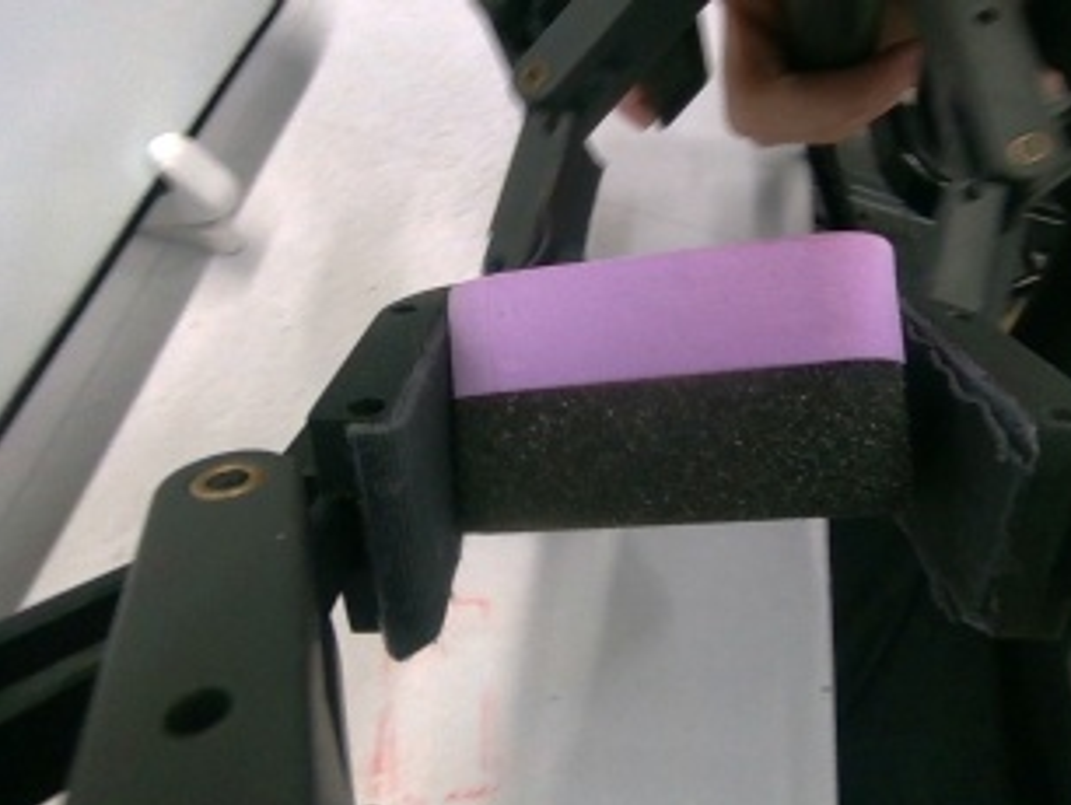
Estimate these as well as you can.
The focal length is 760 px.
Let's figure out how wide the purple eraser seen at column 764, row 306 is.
0.6 inches
